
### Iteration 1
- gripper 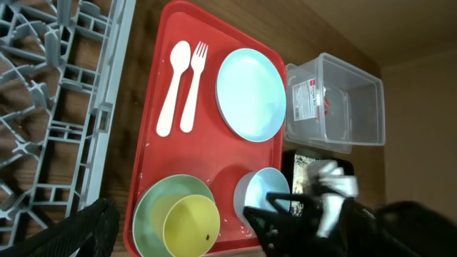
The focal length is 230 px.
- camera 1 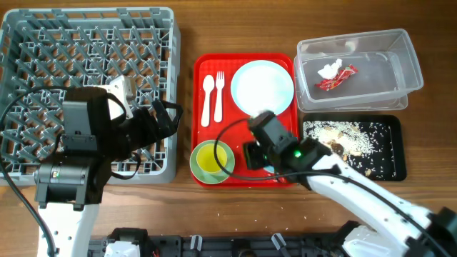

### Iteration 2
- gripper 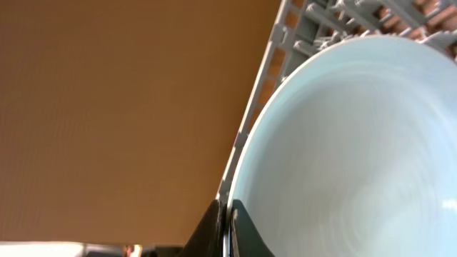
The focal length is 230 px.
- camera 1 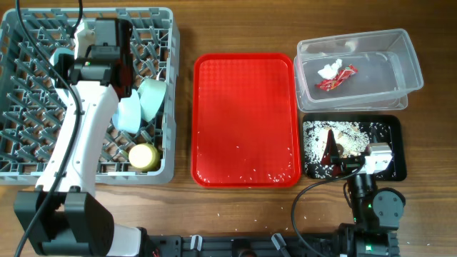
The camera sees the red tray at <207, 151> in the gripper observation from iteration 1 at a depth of 39.5 centimeters.
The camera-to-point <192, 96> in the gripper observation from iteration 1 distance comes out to 38.2 centimeters.
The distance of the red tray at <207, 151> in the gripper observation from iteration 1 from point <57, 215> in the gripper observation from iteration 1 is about 21.6 centimeters.
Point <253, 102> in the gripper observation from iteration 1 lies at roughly 46.8 centimeters from the camera.
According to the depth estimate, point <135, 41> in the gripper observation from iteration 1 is 34.3 centimeters from the camera.
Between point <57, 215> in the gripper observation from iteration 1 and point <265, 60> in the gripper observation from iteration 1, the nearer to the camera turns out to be point <57, 215> in the gripper observation from iteration 1.
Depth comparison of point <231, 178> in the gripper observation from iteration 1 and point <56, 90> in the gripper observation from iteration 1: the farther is point <231, 178> in the gripper observation from iteration 1.
